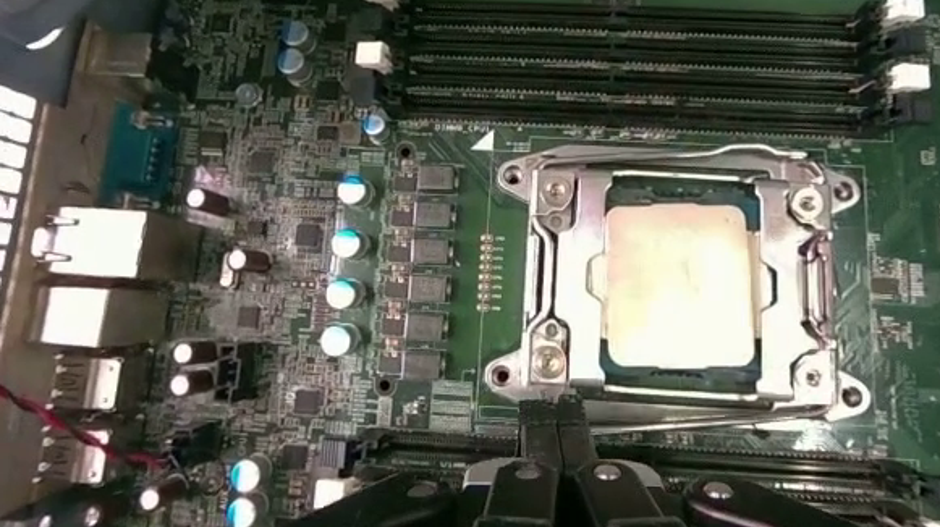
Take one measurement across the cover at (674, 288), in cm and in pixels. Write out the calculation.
Real span ≈ 8.3 cm
Edge pixels: (525, 289), (834, 287)
Apparent span = √((834 − 525)² + (289 − 287)²) = 309 px
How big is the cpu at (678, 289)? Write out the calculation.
Real span ≈ 4.3 cm
Edge pixels: (678, 204), (678, 369)
Apparent span = 369 − 204 = 165 px
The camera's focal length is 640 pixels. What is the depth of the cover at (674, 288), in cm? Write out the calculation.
Depth = focal length × real span ÷ apparent span = 640 × 8.3 ÷ 309 = 17.2 cm
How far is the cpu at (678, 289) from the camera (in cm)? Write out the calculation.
Depth = focal length × real span ÷ apparent span = 640 × 4.3 ÷ 165 = 16.7 cm
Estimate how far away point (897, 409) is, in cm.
17.0
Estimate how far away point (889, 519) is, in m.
0.155
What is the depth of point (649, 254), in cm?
17.2
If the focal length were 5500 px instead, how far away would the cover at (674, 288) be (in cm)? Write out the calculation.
Depth = focal length × real span ÷ apparent span = 5500 × 8.3 ÷ 309 = 147.7 cm
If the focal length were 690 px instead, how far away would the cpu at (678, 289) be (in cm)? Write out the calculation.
Depth = focal length × real span ÷ apparent span = 690 × 4.3 ÷ 165 = 18.0 cm
